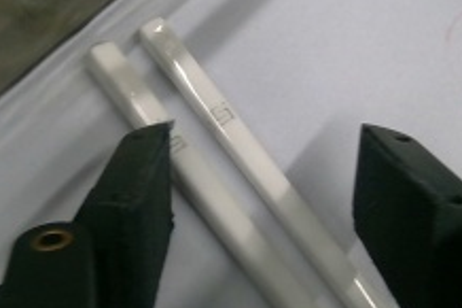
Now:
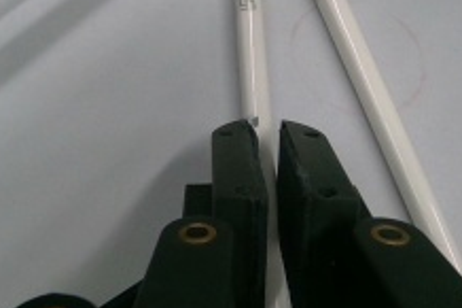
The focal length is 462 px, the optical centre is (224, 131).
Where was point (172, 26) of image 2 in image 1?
[331, 29]
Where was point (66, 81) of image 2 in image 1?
[238, 85]
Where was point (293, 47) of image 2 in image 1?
[448, 52]
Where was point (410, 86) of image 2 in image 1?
out of view
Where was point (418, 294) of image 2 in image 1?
on the gripper
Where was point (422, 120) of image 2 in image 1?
out of view
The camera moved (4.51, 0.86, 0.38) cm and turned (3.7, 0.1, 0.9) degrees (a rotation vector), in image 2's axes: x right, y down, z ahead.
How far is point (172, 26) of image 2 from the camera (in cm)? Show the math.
In image 1: (331, 29)
Lens distortion: small
With the camera's turn undone = (331, 29) rotated by (-3.7, -0.1, -0.9) degrees = (327, 58)
Shift in x = 327 - 172 = 155 px
Pixels from centre = 327 - 224 = 103 px
Depth = (focal length * move right - pixels from centre * move ahead) / shift = (462 * 4.51 - 103 * 0.38) / 155 = (2083.62 - 39.14) / 155 = 2044.48 / 155 = 13.2 cm
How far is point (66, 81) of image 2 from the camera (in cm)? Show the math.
In image 1: (238, 85)
Lens distortion: small
With the camera's turn undone = (238, 85) rotated by (-3.7, -0.1, -0.9) degrees = (237, 115)
Shift in x = 237 - 66 = 171 px
Pixels from centre = 237 - 224 = 13 px
Depth = (focal length * move right - pixels from centre * move ahead) / shift = (462 * 4.51 - 13 * 0.38) / 171 = (2083.62 - 4.94) / 171 = 2078.68 / 171 = 12.2 cm
